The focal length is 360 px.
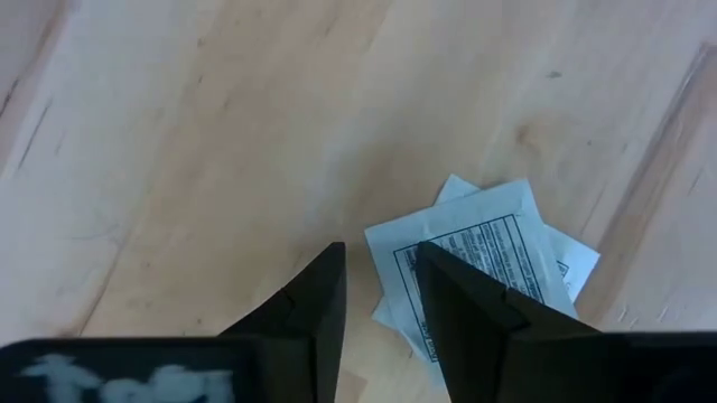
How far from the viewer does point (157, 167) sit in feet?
0.357

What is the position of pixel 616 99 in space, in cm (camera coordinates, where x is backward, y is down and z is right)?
(-10.4, -3.0, 7.5)

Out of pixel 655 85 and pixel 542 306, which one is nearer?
pixel 542 306

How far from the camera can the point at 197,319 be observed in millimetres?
110

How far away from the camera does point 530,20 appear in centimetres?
10.4

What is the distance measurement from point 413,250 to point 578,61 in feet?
0.237

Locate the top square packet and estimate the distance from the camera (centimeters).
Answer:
[394, 279], 10.7 centimeters

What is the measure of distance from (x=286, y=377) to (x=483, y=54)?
99mm

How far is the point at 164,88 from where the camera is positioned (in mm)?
108

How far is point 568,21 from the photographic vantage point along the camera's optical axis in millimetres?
103

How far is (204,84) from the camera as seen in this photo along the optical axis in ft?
0.352

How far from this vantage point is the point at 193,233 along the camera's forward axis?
0.109 metres

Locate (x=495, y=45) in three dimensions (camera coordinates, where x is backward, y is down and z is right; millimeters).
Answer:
(-104, -45, 40)

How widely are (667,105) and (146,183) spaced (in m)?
0.154

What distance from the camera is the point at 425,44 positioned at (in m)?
0.105

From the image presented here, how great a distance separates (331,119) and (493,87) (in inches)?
1.88

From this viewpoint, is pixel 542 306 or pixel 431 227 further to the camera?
pixel 431 227

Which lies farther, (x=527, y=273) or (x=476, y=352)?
(x=527, y=273)
